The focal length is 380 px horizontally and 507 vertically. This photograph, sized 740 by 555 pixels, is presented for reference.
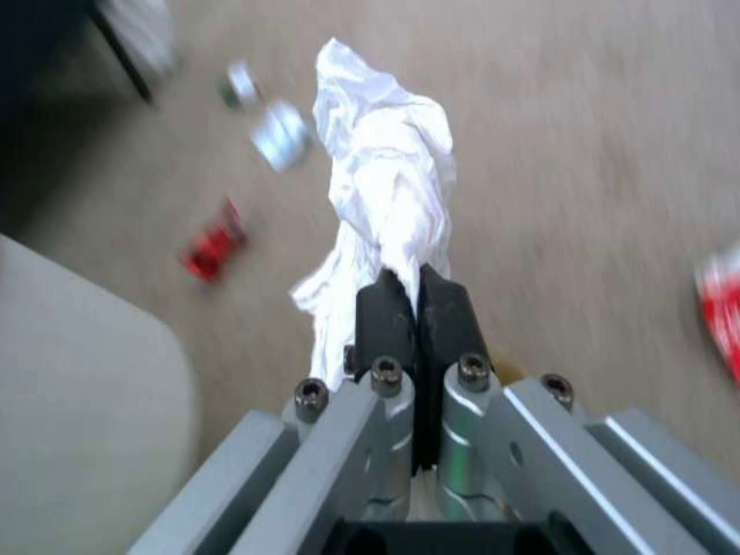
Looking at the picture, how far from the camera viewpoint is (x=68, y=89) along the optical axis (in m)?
0.847

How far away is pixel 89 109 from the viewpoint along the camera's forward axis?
2.883 feet
